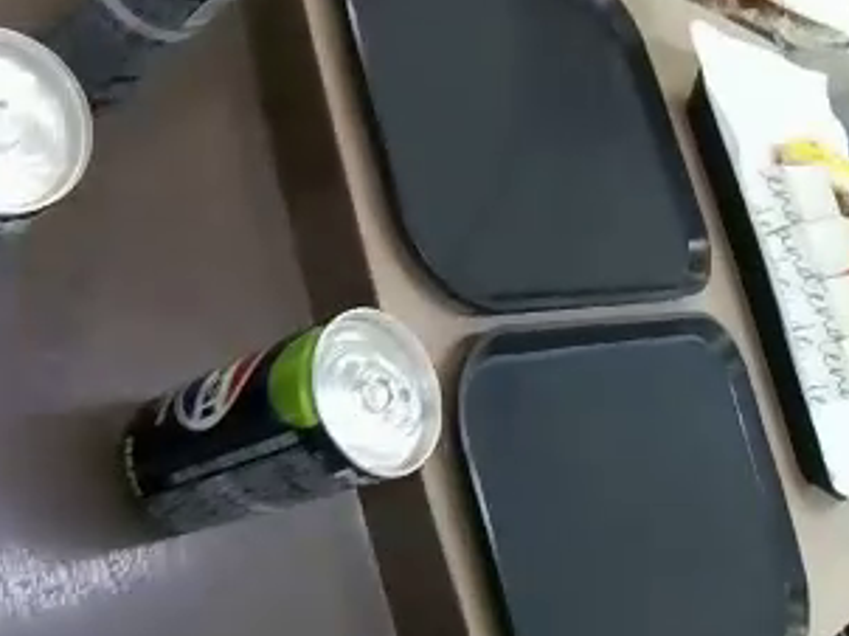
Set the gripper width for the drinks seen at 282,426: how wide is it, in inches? 1.9 inches
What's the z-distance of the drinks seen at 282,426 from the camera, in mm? 287 millimeters
